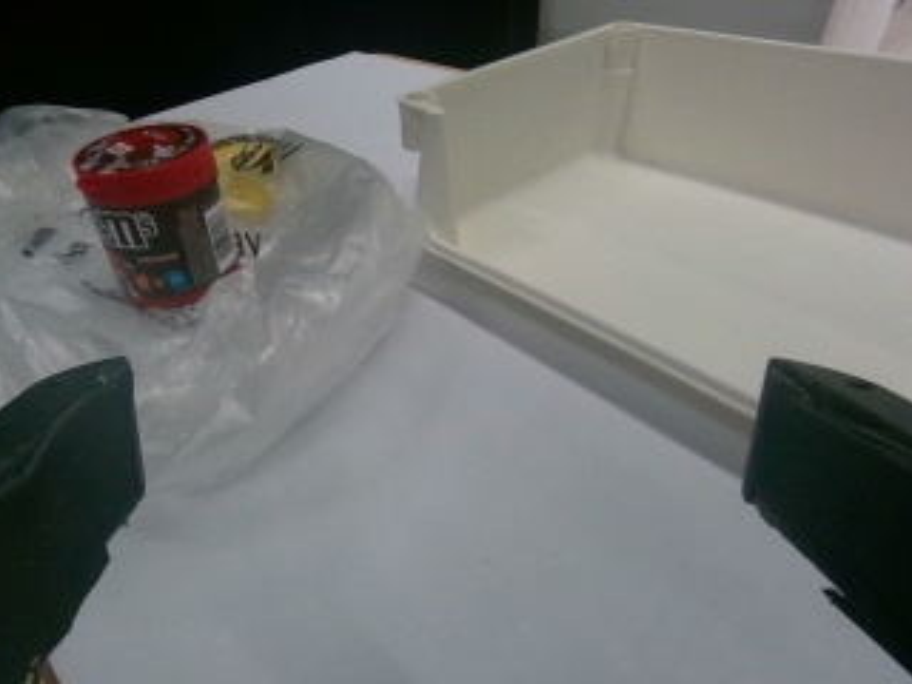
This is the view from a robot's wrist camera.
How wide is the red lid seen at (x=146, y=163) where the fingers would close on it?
6.1 centimetres.

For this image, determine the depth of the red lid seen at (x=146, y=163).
27.8 centimetres.

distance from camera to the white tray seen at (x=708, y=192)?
36.9 centimetres.

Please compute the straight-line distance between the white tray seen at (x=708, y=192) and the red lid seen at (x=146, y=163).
31.4 centimetres.

